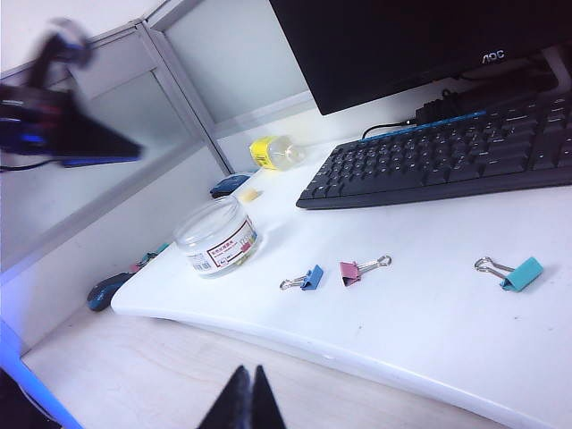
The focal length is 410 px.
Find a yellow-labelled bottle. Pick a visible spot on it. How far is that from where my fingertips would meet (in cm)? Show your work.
Where the fingertips would meet: at (253, 371), depth ≈ 9.6 cm
Yellow-labelled bottle: at (273, 152), depth ≈ 74.3 cm
Forward = object depth − fingertip depth = 74.3 − 9.6 = 64.7 cm
Right of the fingertips ≈ -2.4 cm
Down from the fingertips ≈ -14.9 cm
Total distance = √(forward² + right² + down²) = √(64.7² + (-2.4)² + (-14.9)²) = 66.4 cm
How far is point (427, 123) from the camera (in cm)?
55.4
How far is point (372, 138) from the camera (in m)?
0.59
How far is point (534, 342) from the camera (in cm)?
24.4
